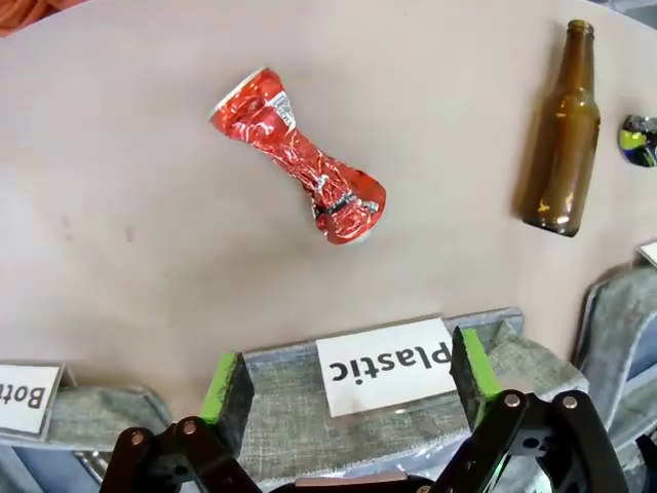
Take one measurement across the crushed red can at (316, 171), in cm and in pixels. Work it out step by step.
Actual size ≈ 11.5 cm
Edges: (235, 90), (372, 227)
Size in the image = √((372 - 235)² + (227 - 90)²) = 194 px
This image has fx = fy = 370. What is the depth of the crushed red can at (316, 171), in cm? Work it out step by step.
Distance from the camera = focal length × actual size / size in the image = 370 × 11.5 / 194 = 21.9 cm
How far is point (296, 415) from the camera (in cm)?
23.8
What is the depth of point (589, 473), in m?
0.06
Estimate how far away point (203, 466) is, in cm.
7.9
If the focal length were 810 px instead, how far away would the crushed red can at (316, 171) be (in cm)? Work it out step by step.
Distance from the camera = focal length × actual size / size in the image = 810 × 11.5 / 194 = 48.0 cm
